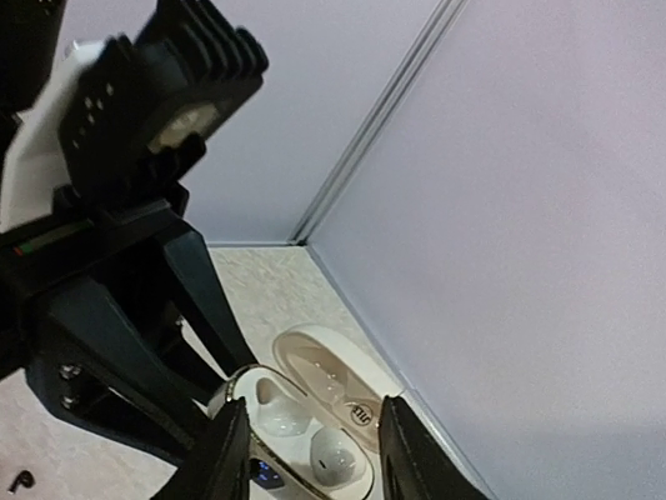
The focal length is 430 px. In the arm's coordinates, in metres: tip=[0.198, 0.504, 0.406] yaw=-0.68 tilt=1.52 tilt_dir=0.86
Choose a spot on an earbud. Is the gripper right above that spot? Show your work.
Earbud: at (339, 463)
Going straight down, the gripper lands at: (296, 435)
Offset right in the picture ≈ 0.014 m
Offset up in the picture ≈ -0.006 m
Picture right, in the arm's axes = (cos(yaw), sin(yaw)) = (cos(-0.68), sin(-0.68)) = (0.778, -0.629)
Picture up, in the arm's axes = (-sin(yaw), cos(yaw)) = (0.629, 0.778)
Move = offset right × picture right + offset up × picture up = 0.014 × (0.778, -0.629) + (-0.006) × (0.629, 0.778) = (0.007, -0.013) m
Goal = tip + move = (0.198, 0.504) + (0.007, -0.013) = (0.205, 0.491) m
Distance to move = √(0.007² + (-0.013)²) = 0.015 m
Lined up (within 0.02 m)? 0.015 < 0.02, so yes
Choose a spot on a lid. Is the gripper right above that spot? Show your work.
Lid: at (345, 381)
Going straight down, the gripper lands at: (296, 435)
Offset right in the picture ≈ 0.010 m
Offset up in the picture ≈ 0.013 m
Picture right, in the arm's axes = (cos(yaw), sin(yaw)) = (cos(-0.68), sin(-0.68)) = (0.778, -0.629)
Picture up, in the arm's axes = (-sin(yaw), cos(yaw)) = (0.629, 0.778)
Move = offset right × picture right + offset up × picture up = 0.010 × (0.778, -0.629) + 0.013 × (0.629, 0.778) = (0.016, 0.004) m
Goal = tip + move = (0.198, 0.504) + (0.016, 0.004) = (0.214, 0.508) m
Distance to move = √(0.016² + 0.004²) = 0.016 m
Lined up (within 0.02 m)? 0.016 < 0.02, so yes
